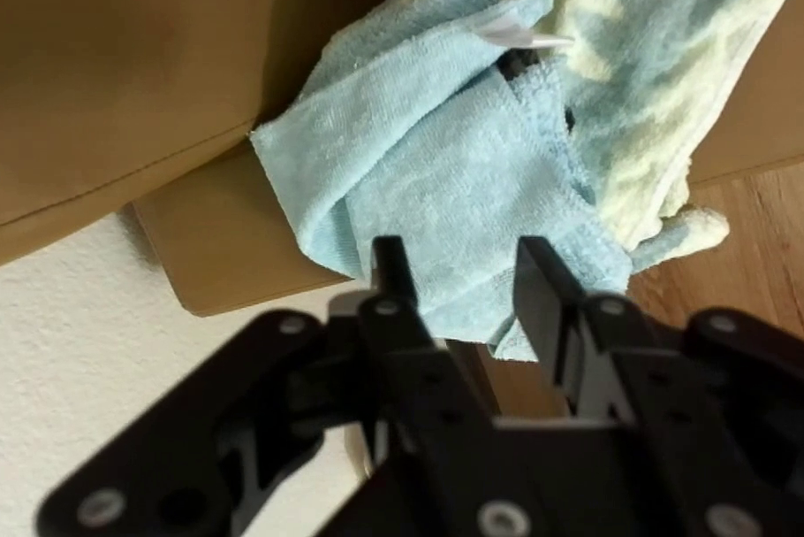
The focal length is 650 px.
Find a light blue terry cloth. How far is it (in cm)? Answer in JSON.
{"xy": [416, 150], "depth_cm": 28.9}
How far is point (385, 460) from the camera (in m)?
0.092
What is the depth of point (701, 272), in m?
1.026
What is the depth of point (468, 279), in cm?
29.3
